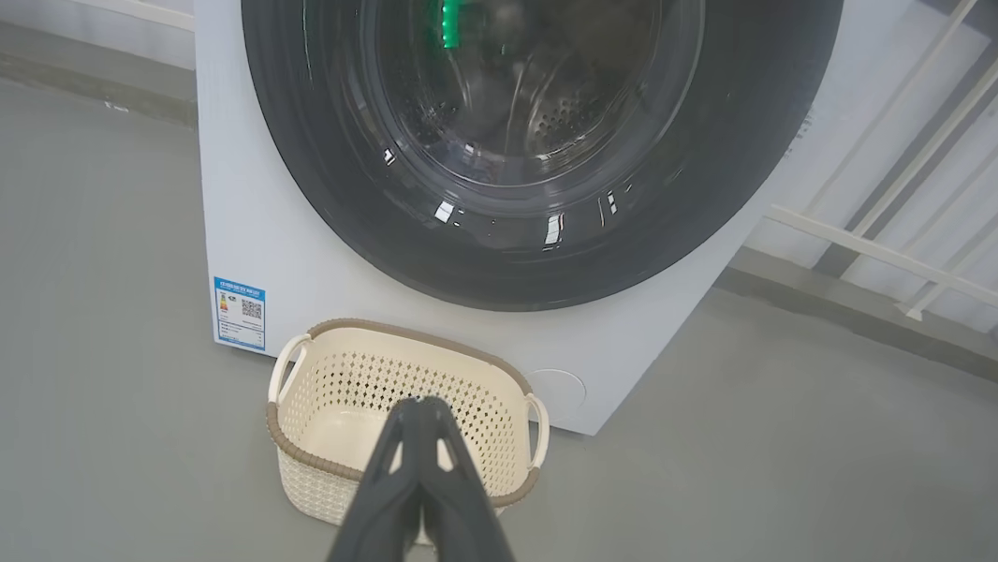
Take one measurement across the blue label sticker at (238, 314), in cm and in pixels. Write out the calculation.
Real size ≈ 6.7 cm
Edge pixels: (216, 314), (264, 314)
Size in the image = 264 - 216 = 48 px
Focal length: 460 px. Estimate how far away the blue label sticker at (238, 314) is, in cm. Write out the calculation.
Distance from the camera = focal length · real size / size in the image = 460 · 6.7 / 48 = 64.2 cm
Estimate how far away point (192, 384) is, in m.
0.601
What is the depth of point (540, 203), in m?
0.487
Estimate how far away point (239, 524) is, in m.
0.483
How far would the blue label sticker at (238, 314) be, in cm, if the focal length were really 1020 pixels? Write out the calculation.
Distance from the camera = focal length · real size / size in the image = 1020 · 6.7 / 48 = 142.4 cm
